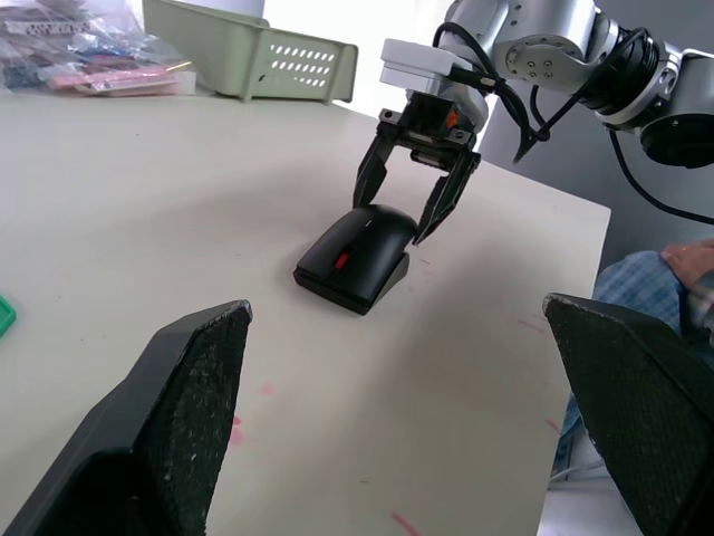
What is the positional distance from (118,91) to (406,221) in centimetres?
44.9

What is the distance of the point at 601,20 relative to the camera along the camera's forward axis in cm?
32.1

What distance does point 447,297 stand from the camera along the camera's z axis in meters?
0.31

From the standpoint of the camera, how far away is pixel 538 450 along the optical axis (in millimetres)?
206

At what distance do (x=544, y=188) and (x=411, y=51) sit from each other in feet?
1.81

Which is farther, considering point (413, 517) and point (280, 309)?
point (280, 309)

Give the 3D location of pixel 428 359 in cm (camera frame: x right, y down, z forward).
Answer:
(3.8, 4.8, 24.4)

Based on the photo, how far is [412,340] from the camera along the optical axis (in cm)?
25.6

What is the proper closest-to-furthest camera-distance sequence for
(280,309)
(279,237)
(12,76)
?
1. (280,309)
2. (279,237)
3. (12,76)

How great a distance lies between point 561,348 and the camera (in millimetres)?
98

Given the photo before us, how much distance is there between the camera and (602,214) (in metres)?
0.68

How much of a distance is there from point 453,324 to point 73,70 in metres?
0.53

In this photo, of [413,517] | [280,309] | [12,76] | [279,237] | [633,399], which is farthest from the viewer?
[12,76]

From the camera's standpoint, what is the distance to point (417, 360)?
0.24m

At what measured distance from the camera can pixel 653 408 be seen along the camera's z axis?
0.220 feet

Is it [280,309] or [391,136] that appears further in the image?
[391,136]

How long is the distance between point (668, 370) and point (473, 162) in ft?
0.90

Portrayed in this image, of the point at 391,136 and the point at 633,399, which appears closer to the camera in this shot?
the point at 633,399

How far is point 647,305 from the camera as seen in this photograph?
2.762ft

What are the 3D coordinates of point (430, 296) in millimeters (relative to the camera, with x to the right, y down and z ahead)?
(49, 17, 308)

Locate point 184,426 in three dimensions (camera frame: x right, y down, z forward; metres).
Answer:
(-0.026, 0.023, 0.066)

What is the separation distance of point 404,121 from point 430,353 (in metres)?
0.17

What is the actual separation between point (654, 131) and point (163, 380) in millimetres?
409
